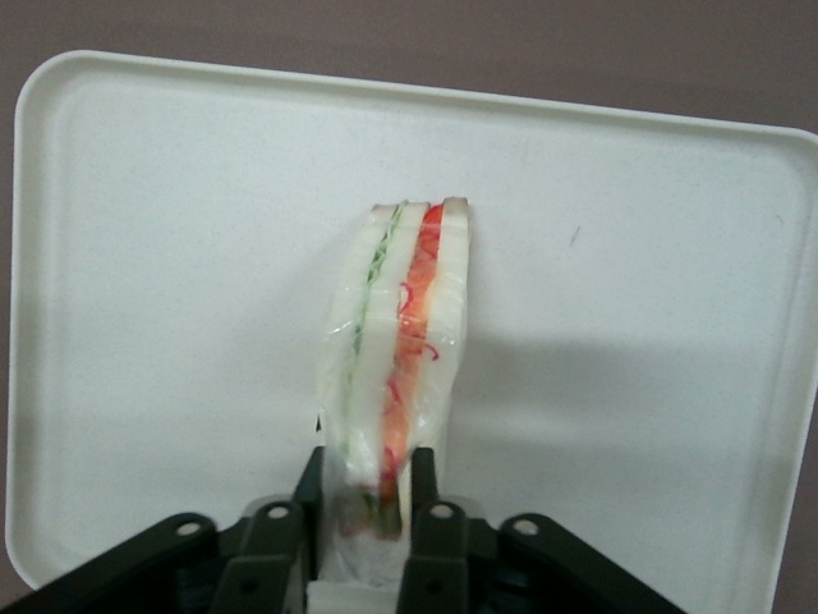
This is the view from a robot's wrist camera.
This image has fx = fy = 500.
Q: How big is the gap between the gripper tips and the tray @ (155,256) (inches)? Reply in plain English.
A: Measured from the fingertips, the tray @ (155,256) is 6.1 inches away.
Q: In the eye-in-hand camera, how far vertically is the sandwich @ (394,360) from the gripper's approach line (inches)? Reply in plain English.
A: For the arm to point straight at the sandwich @ (394,360), its up/down shift in the gripper's own frame is 1.6 inches up.
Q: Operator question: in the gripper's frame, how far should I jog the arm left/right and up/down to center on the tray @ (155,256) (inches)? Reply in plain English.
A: To line the gripper up with the tray @ (155,256) in its own frame, it should move 4.4 inches left and 2.6 inches up.
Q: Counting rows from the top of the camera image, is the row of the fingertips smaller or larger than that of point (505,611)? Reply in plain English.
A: The row number is smaller for the fingertips.
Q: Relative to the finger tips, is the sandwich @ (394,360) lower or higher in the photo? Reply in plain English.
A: The sandwich @ (394,360) is higher in the photo.
